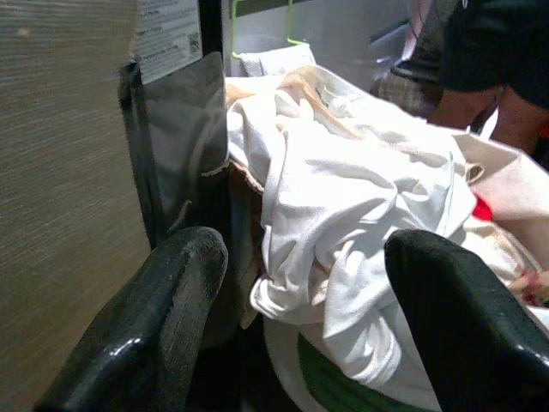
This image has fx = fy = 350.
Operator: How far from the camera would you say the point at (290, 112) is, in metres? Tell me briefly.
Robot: 0.334 m from the camera.
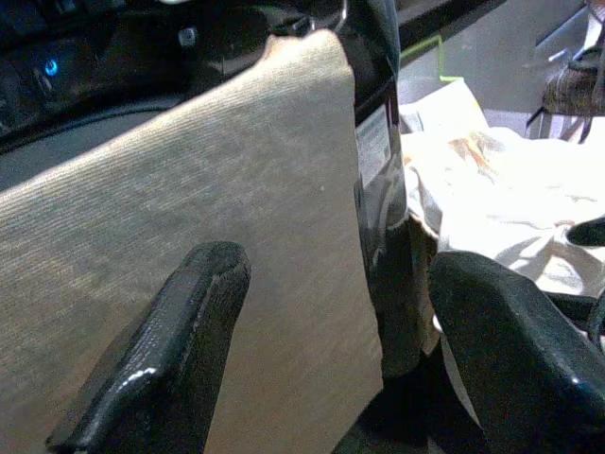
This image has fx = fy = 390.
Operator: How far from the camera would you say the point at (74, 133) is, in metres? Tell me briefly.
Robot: 0.600 m from the camera.
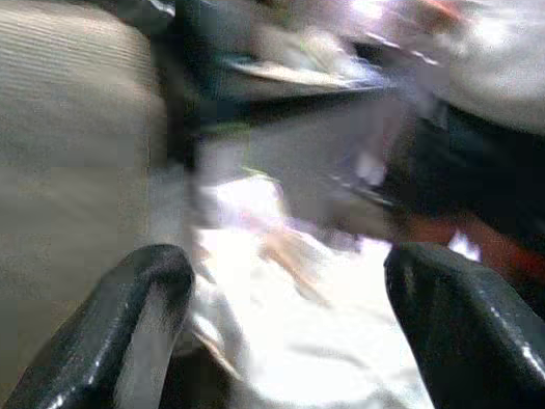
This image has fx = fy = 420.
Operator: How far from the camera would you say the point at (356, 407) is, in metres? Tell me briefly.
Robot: 0.287 m from the camera.
